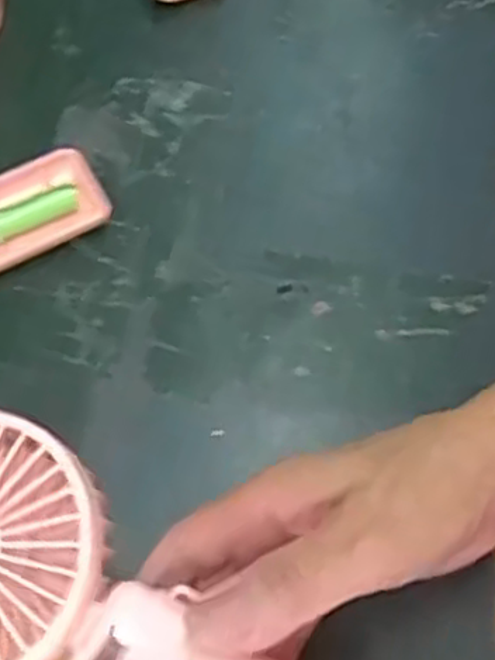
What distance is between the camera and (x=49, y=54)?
1.604 ft

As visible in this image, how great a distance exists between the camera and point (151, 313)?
1.375 ft

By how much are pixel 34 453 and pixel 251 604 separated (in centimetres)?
8.7

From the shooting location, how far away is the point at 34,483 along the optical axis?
30.1cm

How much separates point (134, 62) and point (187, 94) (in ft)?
0.121

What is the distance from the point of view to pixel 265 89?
1.545 ft

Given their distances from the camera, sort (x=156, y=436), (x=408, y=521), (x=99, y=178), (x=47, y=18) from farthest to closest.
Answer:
(x=47, y=18) > (x=99, y=178) > (x=156, y=436) > (x=408, y=521)

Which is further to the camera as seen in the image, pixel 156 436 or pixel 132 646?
pixel 156 436

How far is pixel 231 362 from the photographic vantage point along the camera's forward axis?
41.0cm

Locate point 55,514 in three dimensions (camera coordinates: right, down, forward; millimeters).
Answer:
(-61, 59, 297)

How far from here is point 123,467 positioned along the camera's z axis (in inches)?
15.44

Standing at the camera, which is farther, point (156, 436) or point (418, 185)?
point (418, 185)

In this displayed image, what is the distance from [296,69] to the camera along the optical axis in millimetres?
478

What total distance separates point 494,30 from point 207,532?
1.064ft

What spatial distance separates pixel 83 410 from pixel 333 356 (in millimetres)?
112

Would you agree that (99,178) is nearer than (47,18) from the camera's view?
Yes

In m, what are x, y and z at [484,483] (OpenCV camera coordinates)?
(0.074, 0.048, 0.296)

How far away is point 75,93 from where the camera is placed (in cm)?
47.3

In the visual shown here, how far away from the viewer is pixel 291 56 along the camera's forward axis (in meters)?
0.481

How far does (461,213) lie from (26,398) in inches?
8.74

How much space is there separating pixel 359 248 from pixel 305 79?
0.103 m

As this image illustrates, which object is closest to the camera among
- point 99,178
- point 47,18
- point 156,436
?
point 156,436

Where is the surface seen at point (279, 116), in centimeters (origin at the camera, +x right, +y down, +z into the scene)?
(1.6, -11.0, 46.5)
